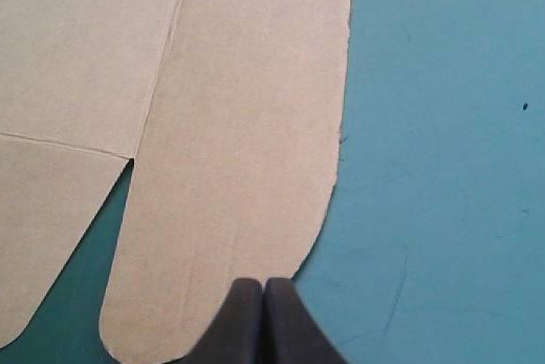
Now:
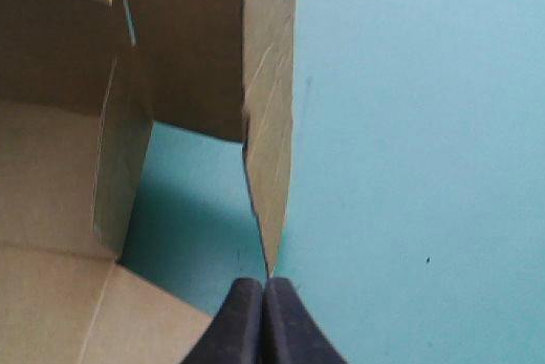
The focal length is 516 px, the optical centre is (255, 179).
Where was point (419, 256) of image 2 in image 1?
[513, 103]
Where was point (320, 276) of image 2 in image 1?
[377, 122]
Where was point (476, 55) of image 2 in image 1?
out of view
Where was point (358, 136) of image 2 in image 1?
out of view
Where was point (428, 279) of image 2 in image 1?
[525, 129]
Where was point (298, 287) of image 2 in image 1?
[347, 136]
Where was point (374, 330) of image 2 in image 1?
[448, 191]
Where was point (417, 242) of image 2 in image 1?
[512, 82]
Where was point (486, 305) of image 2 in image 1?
out of view
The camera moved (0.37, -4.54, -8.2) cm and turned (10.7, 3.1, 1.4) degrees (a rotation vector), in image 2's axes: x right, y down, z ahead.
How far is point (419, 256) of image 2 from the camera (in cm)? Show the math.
Same point in image 1: (513, 103)
Lens distortion: small
Corrected for the turn = (513, 103) rotated by (-10.7, -3.1, -1.4) degrees = (476, 195)
Disparity in y = 195 - 256 = -61 px
Pixels from centre = 195 - 179 = 16 px
Depth = (focal length × move down - pixels from centre × move ahead) / disparity = (516 × (-4.54) - 16 × (-8.2)) / (-61) = (-2342.64 - (-131.2)) / (-61) = -2211.44 / (-61) = 36.3 cm
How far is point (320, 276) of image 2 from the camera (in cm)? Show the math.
Same point in image 1: (377, 122)
Lens distortion: small
Corrected for the turn = (377, 122) rotated by (-10.7, -3.1, -1.4) degrees = (347, 216)
Disparity in y = 216 - 276 = -60 px
Pixels from centre = 216 - 179 = 37 px
Depth = (focal length × move down - pixels from centre × move ahead) / disparity = (516 × (-4.54) - 37 × (-8.2)) / (-60) = (-2342.64 - (-303.4)) / (-60) = -2039.24 / (-60) = 34.0 cm
